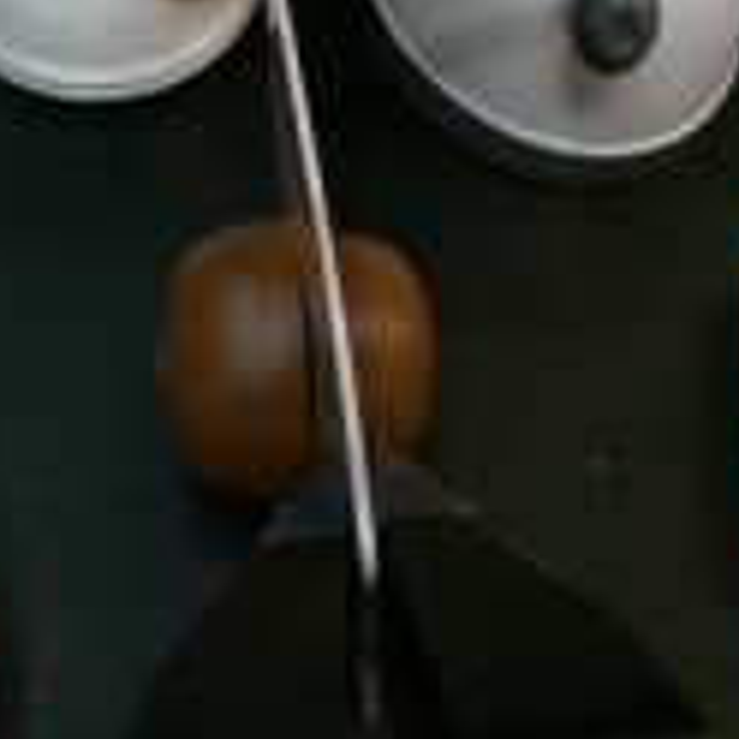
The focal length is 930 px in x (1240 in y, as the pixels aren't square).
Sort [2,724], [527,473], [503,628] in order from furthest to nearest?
[527,473] > [2,724] > [503,628]

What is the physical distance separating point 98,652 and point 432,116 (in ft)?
0.522

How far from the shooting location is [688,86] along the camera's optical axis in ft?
0.919

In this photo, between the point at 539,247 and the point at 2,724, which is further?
the point at 539,247

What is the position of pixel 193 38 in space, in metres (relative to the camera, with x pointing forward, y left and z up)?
(0.284, 0.054, 0.076)

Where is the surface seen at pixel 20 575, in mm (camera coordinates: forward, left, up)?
(219, 84, -37)

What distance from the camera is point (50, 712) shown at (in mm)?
208

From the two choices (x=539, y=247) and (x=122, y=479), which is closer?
(x=122, y=479)

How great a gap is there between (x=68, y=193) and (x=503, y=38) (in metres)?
0.130

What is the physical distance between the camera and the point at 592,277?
0.285 m

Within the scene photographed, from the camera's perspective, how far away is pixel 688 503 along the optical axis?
25.9 centimetres

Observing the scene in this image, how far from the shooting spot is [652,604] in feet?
0.798

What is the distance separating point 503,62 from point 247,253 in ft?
0.332

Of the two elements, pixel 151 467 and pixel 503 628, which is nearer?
pixel 503 628

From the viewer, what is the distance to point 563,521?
248 mm

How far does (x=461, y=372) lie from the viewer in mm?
262

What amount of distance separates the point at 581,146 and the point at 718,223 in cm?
5.7

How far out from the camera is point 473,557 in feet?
0.365

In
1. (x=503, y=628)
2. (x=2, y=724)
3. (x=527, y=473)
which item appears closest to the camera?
(x=503, y=628)

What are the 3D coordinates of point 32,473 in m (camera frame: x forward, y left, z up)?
(0.230, 0.085, -0.020)

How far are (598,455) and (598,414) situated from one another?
1.0cm

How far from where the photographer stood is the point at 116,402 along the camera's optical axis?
0.243m

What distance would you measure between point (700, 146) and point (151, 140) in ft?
0.599
